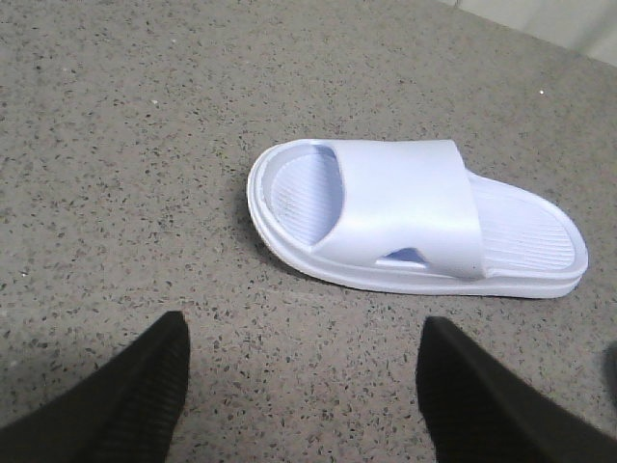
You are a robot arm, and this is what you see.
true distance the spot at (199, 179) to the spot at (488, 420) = 0.229 m.
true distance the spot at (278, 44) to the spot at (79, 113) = 0.167 m.
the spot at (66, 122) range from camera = 0.269 m.
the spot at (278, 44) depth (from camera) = 0.379 m.
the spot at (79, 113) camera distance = 0.276 m.
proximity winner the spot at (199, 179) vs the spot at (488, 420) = The spot at (488, 420).
